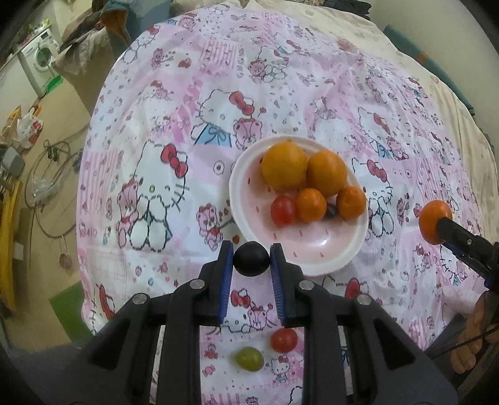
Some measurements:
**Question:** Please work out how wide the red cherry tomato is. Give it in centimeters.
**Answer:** ~3.2 cm

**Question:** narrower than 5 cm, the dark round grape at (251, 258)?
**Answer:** Yes

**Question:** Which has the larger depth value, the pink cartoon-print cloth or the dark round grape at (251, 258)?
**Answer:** The pink cartoon-print cloth

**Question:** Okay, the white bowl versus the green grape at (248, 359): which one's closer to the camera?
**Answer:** The green grape

